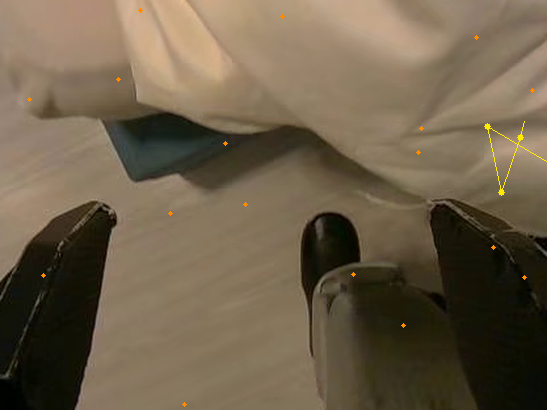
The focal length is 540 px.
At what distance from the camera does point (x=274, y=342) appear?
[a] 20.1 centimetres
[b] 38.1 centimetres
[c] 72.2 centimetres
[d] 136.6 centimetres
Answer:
[c] 72.2 centimetres
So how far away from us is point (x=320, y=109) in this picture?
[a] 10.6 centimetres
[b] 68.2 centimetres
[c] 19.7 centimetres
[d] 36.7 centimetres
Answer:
[c] 19.7 centimetres
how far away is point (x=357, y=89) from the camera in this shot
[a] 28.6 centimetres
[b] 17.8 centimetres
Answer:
[b] 17.8 centimetres
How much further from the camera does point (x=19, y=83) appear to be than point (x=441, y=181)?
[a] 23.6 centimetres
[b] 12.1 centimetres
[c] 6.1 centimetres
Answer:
[b] 12.1 centimetres
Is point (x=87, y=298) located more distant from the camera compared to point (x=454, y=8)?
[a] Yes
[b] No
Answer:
[b] No
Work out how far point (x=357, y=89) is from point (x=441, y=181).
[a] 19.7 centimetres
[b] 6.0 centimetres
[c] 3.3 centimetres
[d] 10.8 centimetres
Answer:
[b] 6.0 centimetres
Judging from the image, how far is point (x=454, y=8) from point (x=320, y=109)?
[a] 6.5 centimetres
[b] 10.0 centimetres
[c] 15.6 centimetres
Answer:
[a] 6.5 centimetres
